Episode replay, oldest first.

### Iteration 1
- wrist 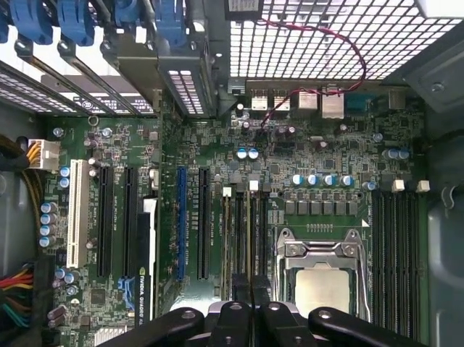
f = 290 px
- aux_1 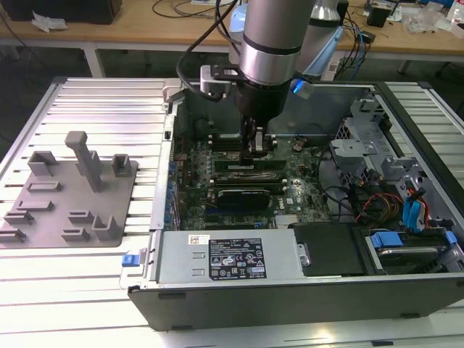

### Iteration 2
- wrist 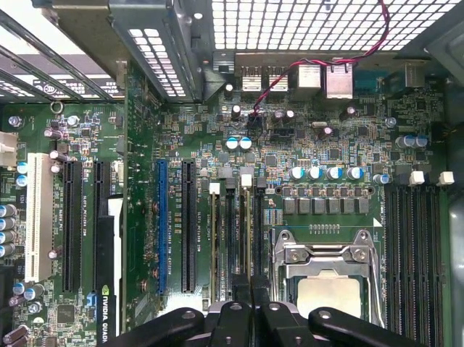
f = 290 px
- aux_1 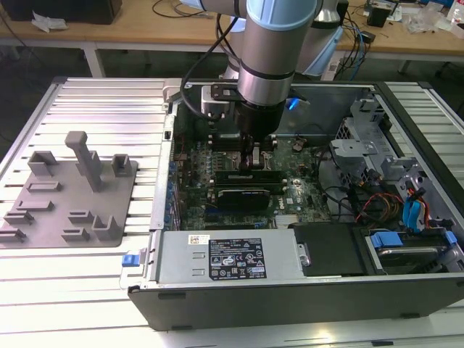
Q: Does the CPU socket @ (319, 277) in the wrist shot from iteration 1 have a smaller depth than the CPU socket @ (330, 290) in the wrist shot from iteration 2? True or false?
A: false
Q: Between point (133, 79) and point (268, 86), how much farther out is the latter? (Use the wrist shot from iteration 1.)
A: 6.0 centimetres
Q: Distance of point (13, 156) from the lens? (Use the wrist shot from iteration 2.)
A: 19.8 centimetres
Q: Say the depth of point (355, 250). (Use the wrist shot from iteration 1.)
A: 23.3 centimetres
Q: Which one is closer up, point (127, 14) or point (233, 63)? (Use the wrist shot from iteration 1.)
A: point (127, 14)
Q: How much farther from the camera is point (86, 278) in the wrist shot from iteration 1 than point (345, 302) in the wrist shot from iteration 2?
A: 4.1 centimetres
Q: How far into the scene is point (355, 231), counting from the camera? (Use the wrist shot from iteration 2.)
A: 20.4 centimetres
